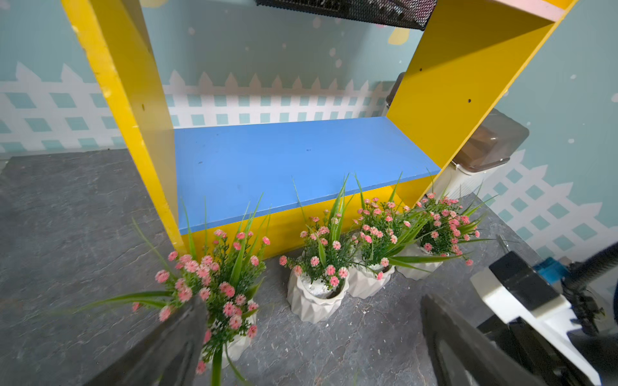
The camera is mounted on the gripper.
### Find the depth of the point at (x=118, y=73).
The estimated depth of the point at (x=118, y=73) from the camera is 5.5 inches.

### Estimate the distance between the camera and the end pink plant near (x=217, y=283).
The z-distance from the camera to the end pink plant near (x=217, y=283) is 8.8 inches.

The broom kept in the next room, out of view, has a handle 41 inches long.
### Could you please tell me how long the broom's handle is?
41 inches.

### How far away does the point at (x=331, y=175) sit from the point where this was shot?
The distance from the camera to the point at (x=331, y=175) is 14.8 inches.

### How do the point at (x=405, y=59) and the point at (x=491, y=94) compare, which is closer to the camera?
Of the point at (x=405, y=59) and the point at (x=491, y=94), the one in front from the camera's view is the point at (x=491, y=94).

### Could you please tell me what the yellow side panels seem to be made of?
They seem to be made of painted wood or a similar board.

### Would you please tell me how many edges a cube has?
A cube has twelve edges.

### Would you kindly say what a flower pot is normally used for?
It is normally used to hold a plant, whether real or artificial, often for decoration.

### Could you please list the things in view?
In view are a yellow and blue shelf unit, four pots of pink flowers, a container with a brownish see-through lid, a dark mesh item, a wall with a white fence pattern, a grey floor, dark gripper fingers and some black and white equipment.

